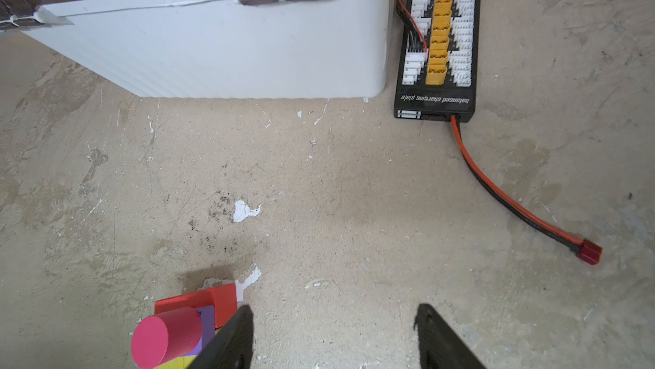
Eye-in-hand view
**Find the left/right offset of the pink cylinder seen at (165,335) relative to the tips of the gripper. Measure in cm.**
left by 10.6 cm

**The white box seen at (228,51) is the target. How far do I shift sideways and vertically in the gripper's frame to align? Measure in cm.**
left by 8.1 cm / up by 8.0 cm

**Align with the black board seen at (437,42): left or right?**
right

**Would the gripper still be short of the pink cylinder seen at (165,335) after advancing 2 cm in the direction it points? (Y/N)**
Y

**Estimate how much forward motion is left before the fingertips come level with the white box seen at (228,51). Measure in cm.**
16.0 cm

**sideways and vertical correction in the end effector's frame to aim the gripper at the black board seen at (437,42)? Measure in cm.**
right by 9.8 cm / up by 8.6 cm

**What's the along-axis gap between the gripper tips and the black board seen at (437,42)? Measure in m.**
0.193 m

